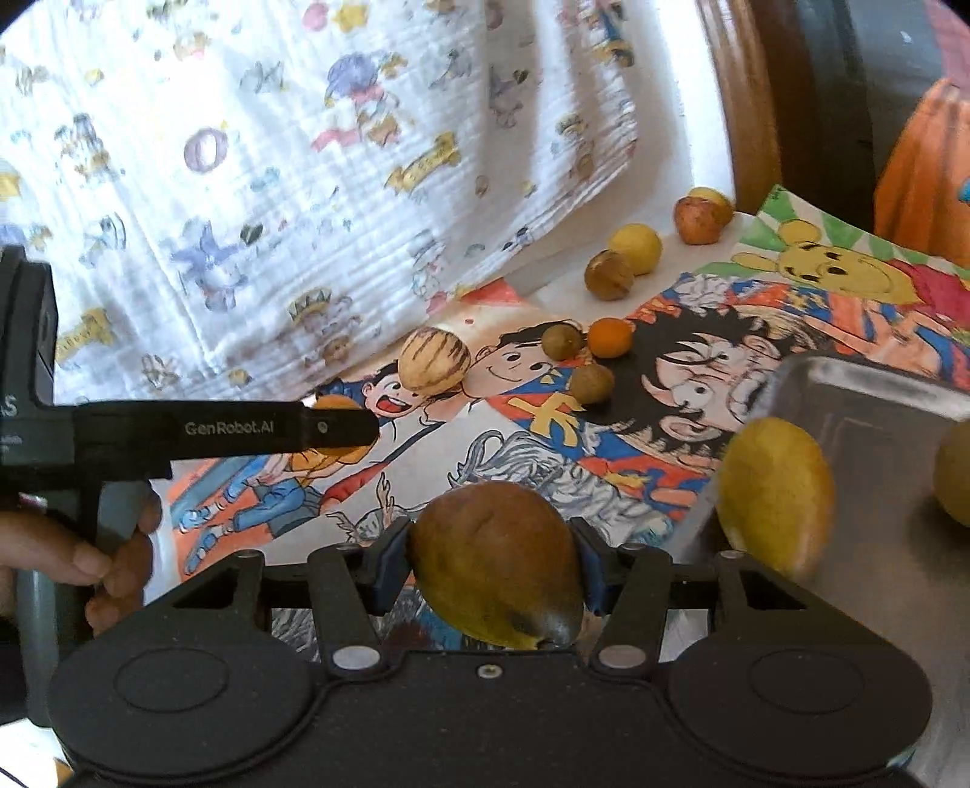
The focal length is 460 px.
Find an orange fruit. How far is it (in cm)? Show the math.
Pixel: (611, 334)
Edge pixels: (587, 336), (632, 340)
Size in pixels = sqrt((632 - 587)^2 + (340 - 336)^2) = 45 px
Actual size: about 3.2 cm
Distance = focal length * actual size / size in pixels = 460 * 3.2 / 45 = 32.7 cm
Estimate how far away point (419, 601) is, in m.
0.20
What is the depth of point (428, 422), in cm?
32.0
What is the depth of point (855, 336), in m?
0.25
